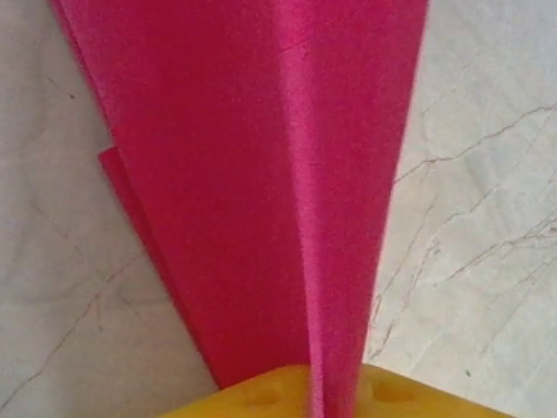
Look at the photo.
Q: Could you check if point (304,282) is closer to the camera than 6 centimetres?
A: No
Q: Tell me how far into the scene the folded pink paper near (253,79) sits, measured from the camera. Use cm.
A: 8.6
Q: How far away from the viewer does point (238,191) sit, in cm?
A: 8.6
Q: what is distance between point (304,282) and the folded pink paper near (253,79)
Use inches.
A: 1.3
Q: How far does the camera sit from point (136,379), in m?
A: 0.083
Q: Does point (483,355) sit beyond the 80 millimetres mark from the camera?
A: Yes
